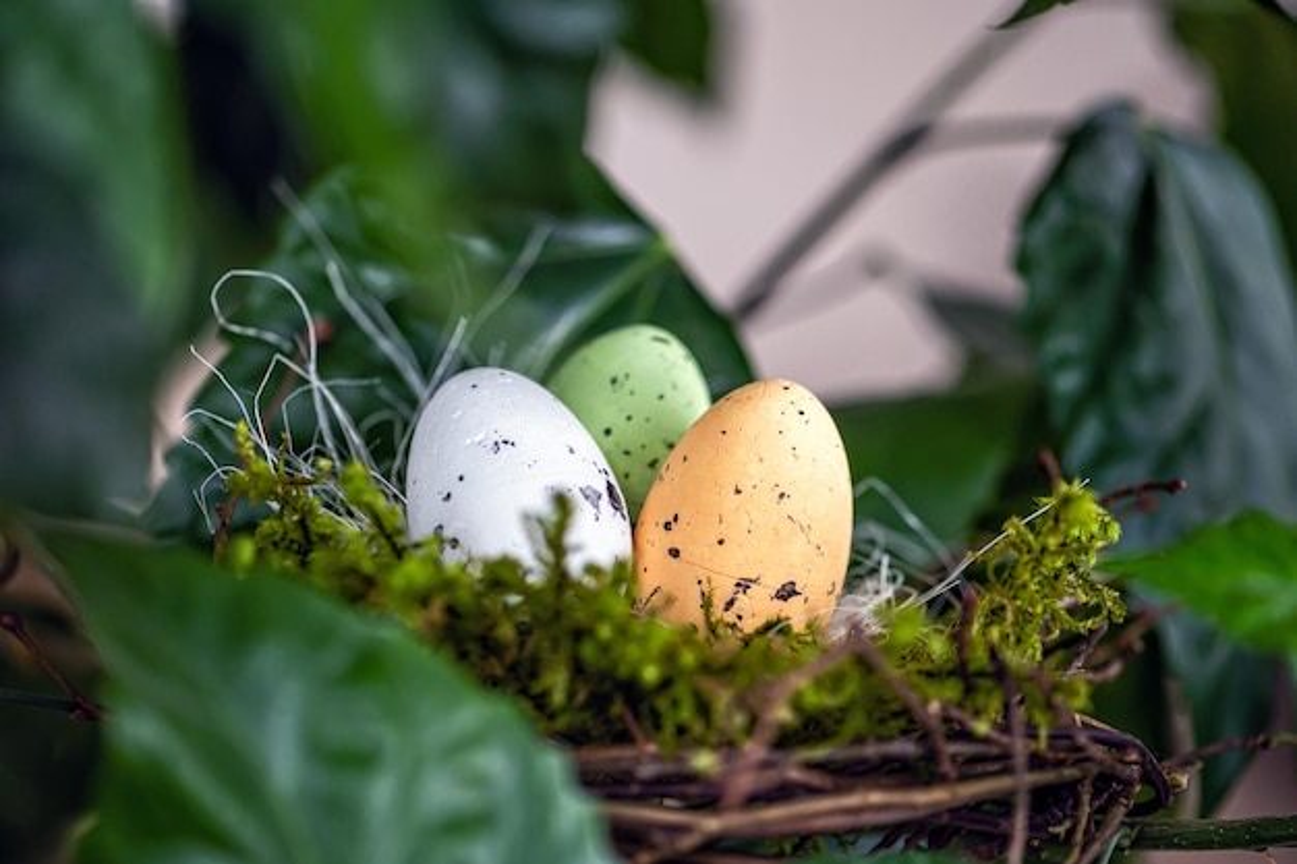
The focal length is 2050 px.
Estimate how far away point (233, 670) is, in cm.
23.3
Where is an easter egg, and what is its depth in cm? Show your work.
Location: (748, 514)
Endpoints: (695, 624), (809, 392)
Apparent span = √((809 - 695)² + (624 - 392)²) = 258 px
Actual span ≈ 3.8 cm
Depth = focal length × actual span / apparent span = 2050 × 3.8 / 258 = 30.2 cm
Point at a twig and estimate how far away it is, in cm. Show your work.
Location: (823, 811)
Endpoints: (616, 827), (1092, 773)
Apparent span = √((1092 - 616)² + (827 - 773)²) = 479 px
Actual span ≈ 6.0 cm
Depth = focal length × actual span / apparent span = 2050 × 6.0 / 479 = 25.7 cm
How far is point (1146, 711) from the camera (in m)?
0.426
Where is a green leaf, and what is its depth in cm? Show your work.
Location: (423, 307)
Endpoints: (195, 398), (672, 257)
Apparent span = √((672 - 195)² + (398 - 257)²) = 497 px
Actual span ≈ 9.0 cm
Depth = focal length × actual span / apparent span = 2050 × 9.0 / 497 = 37.1 cm
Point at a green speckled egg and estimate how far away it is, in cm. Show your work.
Location: (632, 400)
Endpoints: (624, 328), (639, 510)
Apparent span = √((639 - 624)² + (510 - 328)²) = 183 px
Actual span ≈ 2.9 cm
Depth = focal length × actual span / apparent span = 2050 × 2.9 / 183 = 32.5 cm
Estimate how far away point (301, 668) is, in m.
0.234
